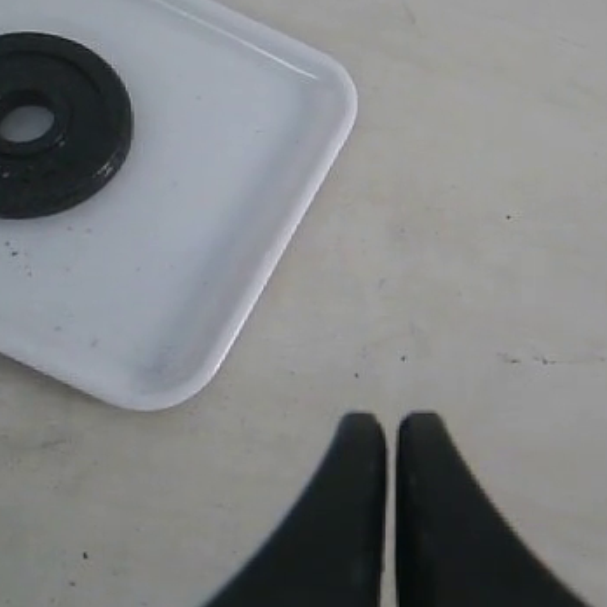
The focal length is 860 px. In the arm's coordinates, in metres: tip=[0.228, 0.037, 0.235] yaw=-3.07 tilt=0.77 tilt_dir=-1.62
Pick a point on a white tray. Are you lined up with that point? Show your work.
White tray: pixel (199, 260)
Going straight down, the gripper lands at: (323, 562)
Gap right in the picture ~ -0.061 m
Gap up in the picture ~ 0.125 m
Picture right, in the arm's axes = (cos(yaw), sin(yaw)) = (cos(-3.07), sin(-3.07)) = (-0.997, -0.072)
Picture up, in the arm's axes = (-sin(yaw), cos(yaw)) = (0.072, -0.997)
Move = gap right * picture right + gap up * picture up = -0.061 * (-0.997, -0.072) + 0.125 * (0.072, -0.997) = (0.070, -0.120) m
Target = tip + move = (0.228, 0.037) + (0.070, -0.120) = (0.298, -0.083) m
Distance to move = sqrt(0.070**2 + (-0.120)**2) = 0.139 m
Lined up (within 0.02 m)? 0.139 >= 0.02, so no
